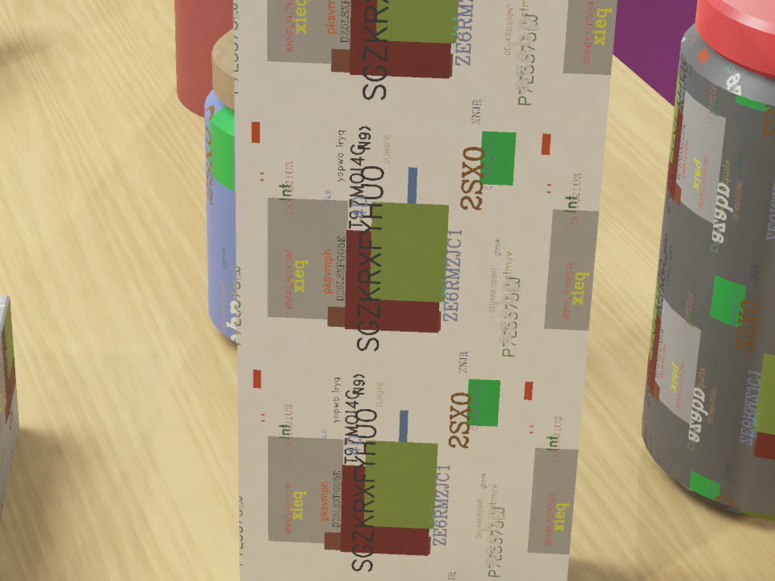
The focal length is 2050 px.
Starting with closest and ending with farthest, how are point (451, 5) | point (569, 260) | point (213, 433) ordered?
point (451, 5)
point (569, 260)
point (213, 433)

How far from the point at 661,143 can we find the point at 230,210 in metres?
0.24

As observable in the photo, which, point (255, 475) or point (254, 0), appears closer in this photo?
point (254, 0)

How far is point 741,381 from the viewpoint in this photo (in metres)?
0.58

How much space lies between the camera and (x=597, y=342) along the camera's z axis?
687 millimetres

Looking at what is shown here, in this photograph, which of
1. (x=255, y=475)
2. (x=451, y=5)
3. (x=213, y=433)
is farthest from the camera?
(x=213, y=433)

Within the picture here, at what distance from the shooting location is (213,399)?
2.131 ft

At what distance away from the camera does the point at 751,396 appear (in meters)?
0.58

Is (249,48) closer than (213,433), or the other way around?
(249,48)

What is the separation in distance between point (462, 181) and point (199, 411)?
0.606ft

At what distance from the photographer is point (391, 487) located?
0.53 metres

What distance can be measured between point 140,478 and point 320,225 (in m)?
0.15

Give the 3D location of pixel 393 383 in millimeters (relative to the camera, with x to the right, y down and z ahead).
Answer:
(2, 23, 517)

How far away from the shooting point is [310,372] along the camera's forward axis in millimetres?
516

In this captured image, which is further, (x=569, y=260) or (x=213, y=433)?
(x=213, y=433)

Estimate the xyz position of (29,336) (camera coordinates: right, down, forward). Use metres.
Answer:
(-0.119, 0.015, 0.680)

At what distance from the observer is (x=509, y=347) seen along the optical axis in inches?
20.08

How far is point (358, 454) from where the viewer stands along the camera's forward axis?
52.7cm

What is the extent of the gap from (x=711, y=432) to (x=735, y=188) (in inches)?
3.06

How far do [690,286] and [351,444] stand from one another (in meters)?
0.12

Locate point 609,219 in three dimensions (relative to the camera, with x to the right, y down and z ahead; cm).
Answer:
(8.3, -2.7, 76.6)

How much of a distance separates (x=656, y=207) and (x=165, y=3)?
0.28m

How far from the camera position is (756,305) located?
56.3 centimetres
